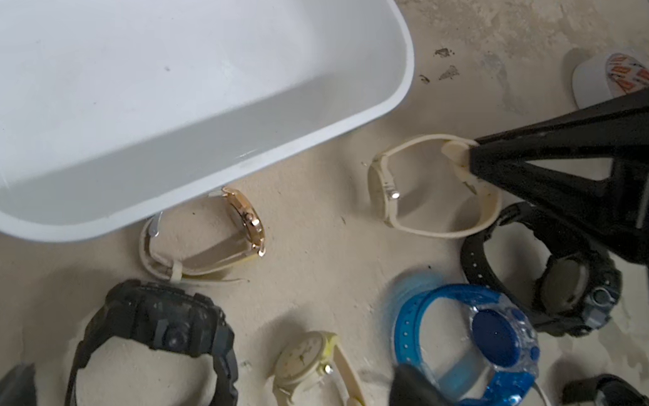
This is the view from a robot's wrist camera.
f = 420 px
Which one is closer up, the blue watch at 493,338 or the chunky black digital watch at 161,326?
chunky black digital watch

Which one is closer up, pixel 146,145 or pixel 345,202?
pixel 146,145

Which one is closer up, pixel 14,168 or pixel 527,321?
pixel 14,168

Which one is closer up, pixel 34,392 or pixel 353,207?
pixel 34,392

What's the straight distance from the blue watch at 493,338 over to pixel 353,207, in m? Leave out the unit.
0.102

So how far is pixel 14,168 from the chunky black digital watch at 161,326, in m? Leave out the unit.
0.105

